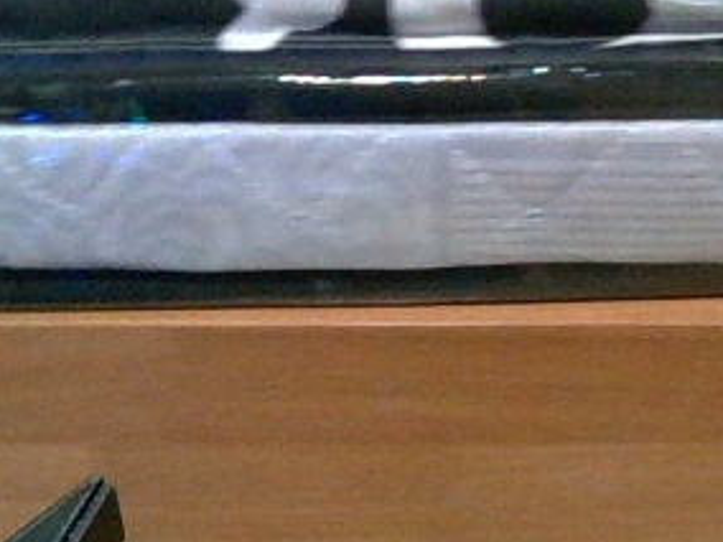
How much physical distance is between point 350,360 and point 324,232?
4.1 cm

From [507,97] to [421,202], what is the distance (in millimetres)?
41

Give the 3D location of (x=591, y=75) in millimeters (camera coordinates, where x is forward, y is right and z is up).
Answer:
(282, 65, 55)

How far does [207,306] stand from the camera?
0.32 metres

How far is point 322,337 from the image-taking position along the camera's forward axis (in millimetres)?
314

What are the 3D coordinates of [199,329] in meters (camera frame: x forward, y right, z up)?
(0.316, -0.049, -0.018)

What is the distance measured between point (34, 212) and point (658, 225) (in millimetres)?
188

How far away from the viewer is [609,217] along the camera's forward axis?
302 millimetres

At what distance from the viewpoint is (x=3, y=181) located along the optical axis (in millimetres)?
309

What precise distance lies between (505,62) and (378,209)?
0.189 feet

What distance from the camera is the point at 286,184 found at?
0.30m

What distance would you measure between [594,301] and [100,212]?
15.3 cm

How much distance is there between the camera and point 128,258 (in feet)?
1.05

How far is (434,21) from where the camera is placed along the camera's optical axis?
0.29 m

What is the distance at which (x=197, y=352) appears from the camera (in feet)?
1.05

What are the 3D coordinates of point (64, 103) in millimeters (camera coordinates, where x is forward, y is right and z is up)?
(299, -84, 48)

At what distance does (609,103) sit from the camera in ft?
0.94
